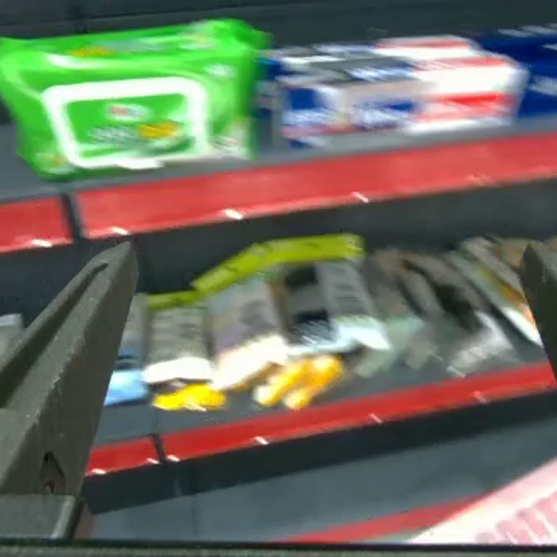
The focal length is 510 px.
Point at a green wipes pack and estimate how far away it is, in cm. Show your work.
Position in the image: (127, 99)
Opposite edges: (10, 110), (252, 88)
Size in the image = sqrt((252 - 10)**2 + (110 - 88)**2) = 243 px
Real size ~ 18.5 cm
Depth = focal length * real size / size in the image = 510 * 18.5 / 243 = 38.8 cm
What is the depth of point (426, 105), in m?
0.47
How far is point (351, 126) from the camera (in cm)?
46.7
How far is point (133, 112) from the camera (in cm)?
39.6
